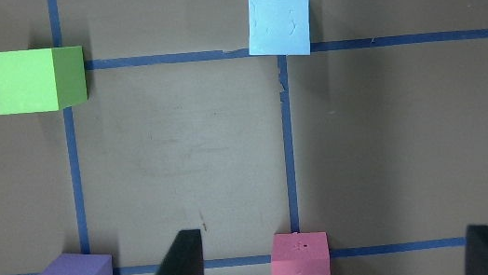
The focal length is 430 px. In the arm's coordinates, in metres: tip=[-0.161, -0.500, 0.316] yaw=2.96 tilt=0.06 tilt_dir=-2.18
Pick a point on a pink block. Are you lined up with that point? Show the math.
Pink block: pixel (300, 261)
Spot straight below the gripper: (303, 116)
Gap right in the image ≈ -0.008 m
Gap up in the image ≈ -0.140 m
Image right, in the arm's axes = (cos(yaw), sin(yaw)) = (cos(2.96), sin(2.96)) = (-0.984, 0.181)
Image up, in the arm's axes = (-sin(yaw), cos(yaw)) = (-0.181, -0.984)
Move = gap right × image right + gap up × image up = -0.008 × (-0.984, 0.181) + (-0.140) × (-0.181, -0.984) = (0.033, 0.136) m
Target = tip + move = (-0.161, -0.500) + (0.033, 0.136) = (-0.128, -0.364) m
Distance to move = √(0.033² + 0.136²) = 0.140 m
Lined up (within 0.02 m)? 0.140 ≥ 0.02, so no
